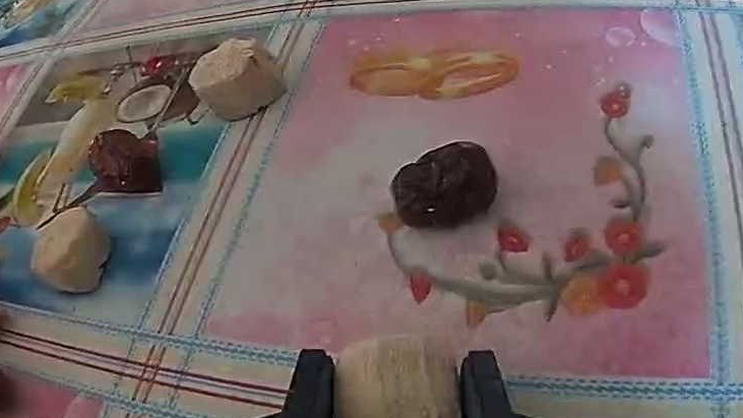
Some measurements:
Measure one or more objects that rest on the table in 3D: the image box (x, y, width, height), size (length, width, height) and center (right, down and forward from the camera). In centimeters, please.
dark red dried date: [391, 141, 106, 88], [2.5, 1.3, 1.6], [1.8, -0.4, 15.0] cm

